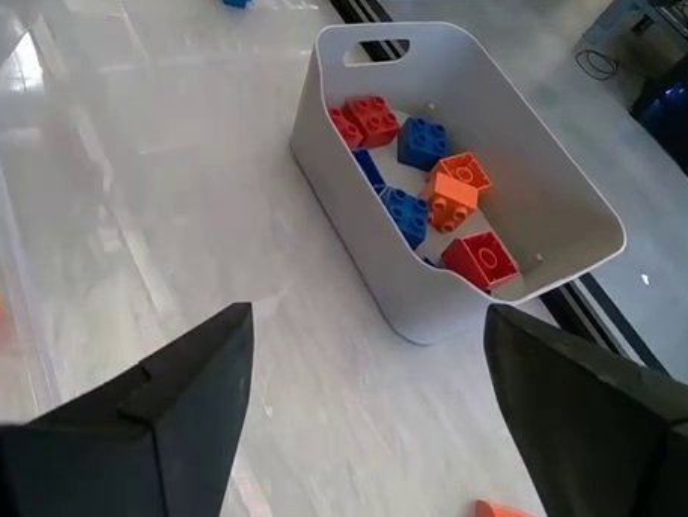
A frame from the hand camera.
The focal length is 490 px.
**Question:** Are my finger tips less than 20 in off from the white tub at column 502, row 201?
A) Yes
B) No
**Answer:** A

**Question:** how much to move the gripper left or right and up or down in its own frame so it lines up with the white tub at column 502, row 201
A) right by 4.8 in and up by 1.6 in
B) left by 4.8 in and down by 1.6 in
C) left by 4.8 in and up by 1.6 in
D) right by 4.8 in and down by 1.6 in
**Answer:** D

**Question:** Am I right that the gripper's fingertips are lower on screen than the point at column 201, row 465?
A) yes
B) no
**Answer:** B

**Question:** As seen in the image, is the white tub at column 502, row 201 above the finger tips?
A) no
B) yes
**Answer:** B

